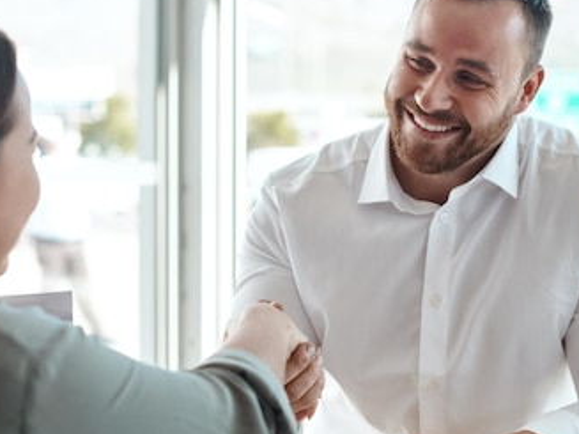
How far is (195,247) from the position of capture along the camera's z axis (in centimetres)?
438

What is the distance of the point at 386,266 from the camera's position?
2635mm

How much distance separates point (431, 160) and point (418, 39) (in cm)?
24

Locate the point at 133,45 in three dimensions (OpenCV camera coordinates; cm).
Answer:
(-52, -57, 438)

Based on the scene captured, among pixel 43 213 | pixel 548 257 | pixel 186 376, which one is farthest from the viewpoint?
pixel 43 213

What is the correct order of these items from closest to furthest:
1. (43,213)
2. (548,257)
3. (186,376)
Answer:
1. (186,376)
2. (548,257)
3. (43,213)

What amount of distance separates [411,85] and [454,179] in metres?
0.21

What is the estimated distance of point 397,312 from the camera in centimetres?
262

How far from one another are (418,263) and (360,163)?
26 centimetres

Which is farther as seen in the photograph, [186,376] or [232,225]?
[232,225]

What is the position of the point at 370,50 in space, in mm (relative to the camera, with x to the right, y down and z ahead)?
(268, -547, 4350)

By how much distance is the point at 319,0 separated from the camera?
4402 millimetres

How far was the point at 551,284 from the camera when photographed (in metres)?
2.51

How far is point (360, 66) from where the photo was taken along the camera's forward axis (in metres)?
4.36

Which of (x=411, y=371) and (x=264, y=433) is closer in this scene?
(x=264, y=433)

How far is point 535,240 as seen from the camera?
8.36 ft

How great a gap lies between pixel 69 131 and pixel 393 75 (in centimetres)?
190

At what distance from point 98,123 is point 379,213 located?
1.87m

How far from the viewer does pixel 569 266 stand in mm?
2499

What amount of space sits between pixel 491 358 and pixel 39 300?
0.97m

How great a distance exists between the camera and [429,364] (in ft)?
8.37

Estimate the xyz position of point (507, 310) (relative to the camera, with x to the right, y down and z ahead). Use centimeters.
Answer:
(42, 18, 254)

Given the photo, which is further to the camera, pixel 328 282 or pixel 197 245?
pixel 197 245
